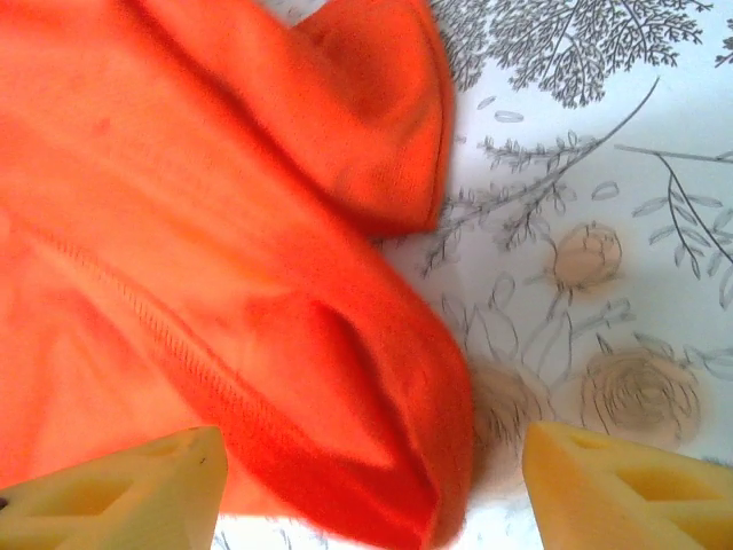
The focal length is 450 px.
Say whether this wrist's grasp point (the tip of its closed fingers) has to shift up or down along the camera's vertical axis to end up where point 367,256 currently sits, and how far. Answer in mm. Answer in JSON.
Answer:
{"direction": "up", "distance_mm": 41}

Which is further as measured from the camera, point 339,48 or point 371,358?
point 339,48

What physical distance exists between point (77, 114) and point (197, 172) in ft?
0.119

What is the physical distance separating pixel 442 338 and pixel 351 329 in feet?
0.100

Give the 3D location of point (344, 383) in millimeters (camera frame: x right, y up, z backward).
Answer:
(-8, -34, -140)

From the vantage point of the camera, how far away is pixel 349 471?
137 mm

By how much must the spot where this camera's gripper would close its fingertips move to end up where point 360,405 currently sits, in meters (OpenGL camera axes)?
(-0.004, -0.004, -0.044)

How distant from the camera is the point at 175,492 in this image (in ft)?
0.234

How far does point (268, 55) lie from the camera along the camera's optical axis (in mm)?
123

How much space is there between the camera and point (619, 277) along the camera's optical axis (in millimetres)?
121

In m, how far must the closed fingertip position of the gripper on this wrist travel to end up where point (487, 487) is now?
0.052

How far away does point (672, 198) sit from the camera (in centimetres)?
11.9

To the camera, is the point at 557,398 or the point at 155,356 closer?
the point at 557,398

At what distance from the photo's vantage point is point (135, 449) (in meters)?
0.079

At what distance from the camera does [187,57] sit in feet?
0.397

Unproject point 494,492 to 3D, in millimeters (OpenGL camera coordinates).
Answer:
(35, -61, -125)

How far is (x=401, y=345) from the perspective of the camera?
133 mm

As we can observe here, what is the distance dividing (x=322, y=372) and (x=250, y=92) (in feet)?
0.282

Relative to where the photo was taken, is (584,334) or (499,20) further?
(499,20)

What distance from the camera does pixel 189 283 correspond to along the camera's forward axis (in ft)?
0.542

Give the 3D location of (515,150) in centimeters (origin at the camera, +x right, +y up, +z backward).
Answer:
(4.6, 3.9, -14.0)

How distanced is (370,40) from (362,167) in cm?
5.6

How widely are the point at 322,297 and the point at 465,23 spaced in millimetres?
108

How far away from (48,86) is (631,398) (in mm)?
181

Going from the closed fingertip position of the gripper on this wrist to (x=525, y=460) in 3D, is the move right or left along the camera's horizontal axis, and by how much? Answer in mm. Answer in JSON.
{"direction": "right", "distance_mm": 32}
